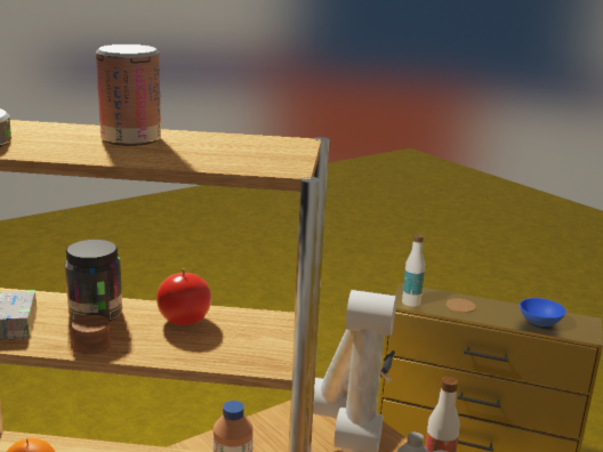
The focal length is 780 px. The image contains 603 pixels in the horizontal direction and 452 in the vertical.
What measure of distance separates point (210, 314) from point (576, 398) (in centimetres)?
168.1

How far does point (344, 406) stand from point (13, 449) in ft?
2.225

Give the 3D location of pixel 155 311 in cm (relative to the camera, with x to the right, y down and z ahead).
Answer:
(-20.3, 11.8, 108.2)

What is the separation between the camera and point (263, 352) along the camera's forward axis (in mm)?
990

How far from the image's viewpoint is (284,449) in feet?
5.368

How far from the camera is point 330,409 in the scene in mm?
1548

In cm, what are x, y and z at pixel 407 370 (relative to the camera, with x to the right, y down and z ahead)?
(34.4, 47.0, 255.0)

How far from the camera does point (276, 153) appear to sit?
0.934 m

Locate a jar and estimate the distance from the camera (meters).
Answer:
[94, 279], 1.008 meters

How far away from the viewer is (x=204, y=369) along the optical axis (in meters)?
0.944

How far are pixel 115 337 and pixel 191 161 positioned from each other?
0.900 feet

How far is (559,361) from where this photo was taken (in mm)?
2376

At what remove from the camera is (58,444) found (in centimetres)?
119.1

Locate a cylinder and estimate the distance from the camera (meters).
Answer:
(90, 335), 0.954 meters

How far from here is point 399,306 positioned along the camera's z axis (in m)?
2.512
